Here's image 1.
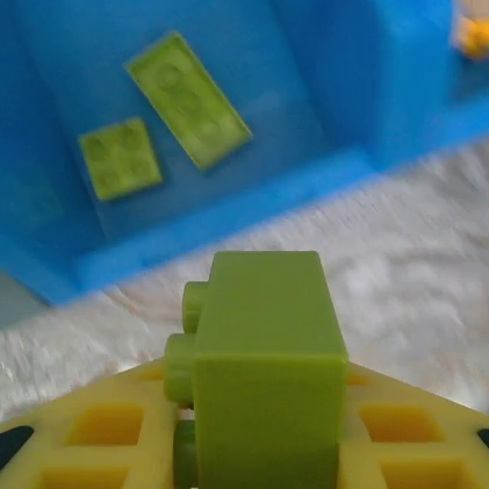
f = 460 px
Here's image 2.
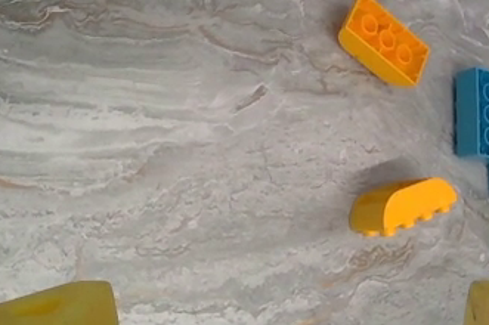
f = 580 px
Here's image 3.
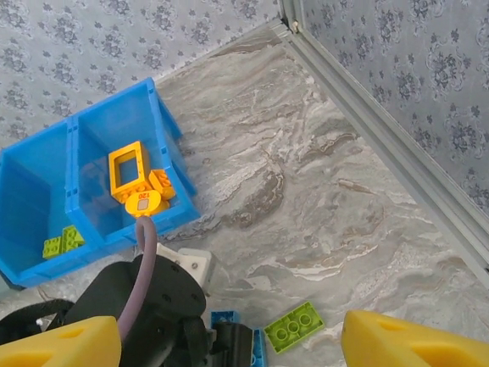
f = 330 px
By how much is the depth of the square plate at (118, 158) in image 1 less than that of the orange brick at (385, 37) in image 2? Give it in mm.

157 millimetres

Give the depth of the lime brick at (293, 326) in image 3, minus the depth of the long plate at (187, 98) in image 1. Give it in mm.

159 millimetres

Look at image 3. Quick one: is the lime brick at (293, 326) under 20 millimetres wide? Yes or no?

No

